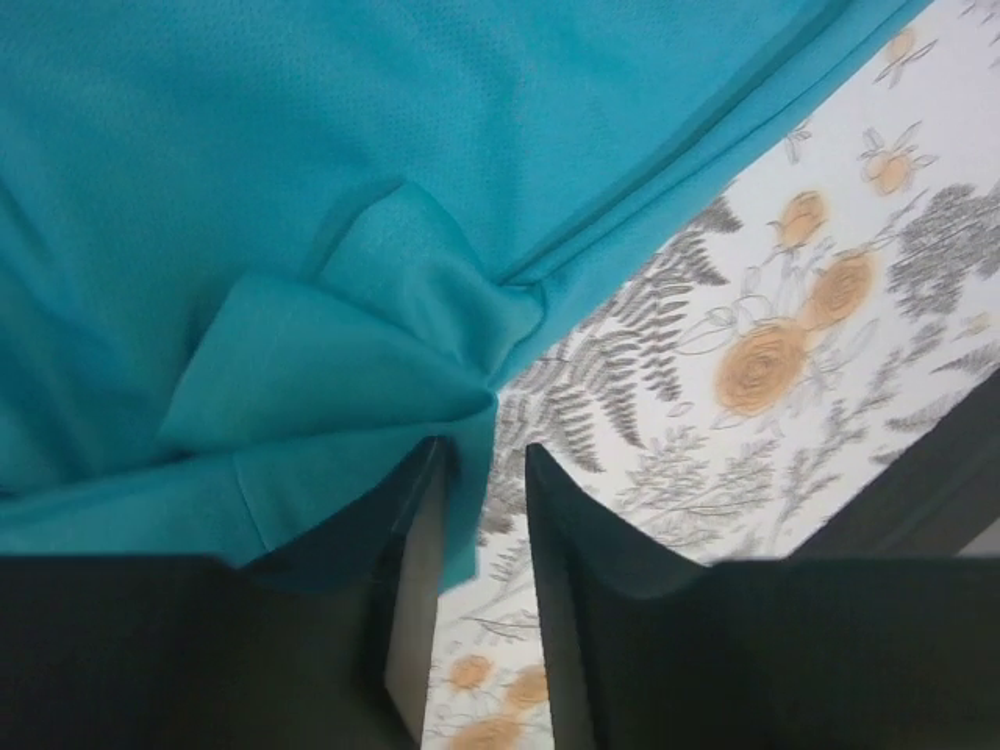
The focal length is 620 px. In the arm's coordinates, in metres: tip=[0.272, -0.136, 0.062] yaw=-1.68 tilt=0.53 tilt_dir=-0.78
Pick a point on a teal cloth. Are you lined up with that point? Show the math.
Teal cloth: at (300, 225)
Where the gripper would land: (470, 435)
Offset right in the image ~ -0.034 m
Offset up in the image ~ 0.050 m
Image right, in the arm's axes = (cos(yaw), sin(yaw)) = (cos(-1.68), sin(-1.68)) = (-0.109, -0.994)
Image up, in the arm's axes = (-sin(yaw), cos(yaw)) = (0.994, -0.109)
Move = offset right * image right + offset up * image up = -0.034 * (-0.109, -0.994) + 0.050 * (0.994, -0.109) = (0.053, 0.028) m
Goal = tip + move = (0.272, -0.136) + (0.053, 0.028) = (0.325, -0.108) m
Distance to move = sqrt(0.053**2 + 0.028**2) = 0.060 m
Lined up (within 0.02 m)? 0.060 >= 0.02, so no
